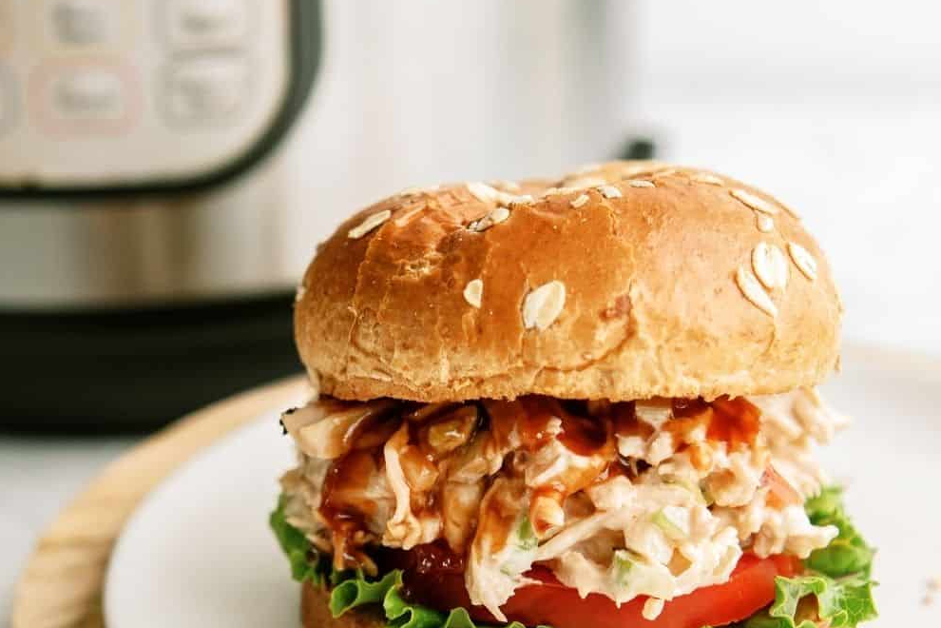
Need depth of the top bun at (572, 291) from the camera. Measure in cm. About 49.3 cm
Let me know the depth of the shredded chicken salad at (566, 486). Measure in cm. About 50.4 cm
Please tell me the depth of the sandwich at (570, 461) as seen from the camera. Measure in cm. About 50.5 cm
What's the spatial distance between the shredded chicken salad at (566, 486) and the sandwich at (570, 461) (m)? About 0.005 m
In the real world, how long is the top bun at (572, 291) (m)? About 0.100 m
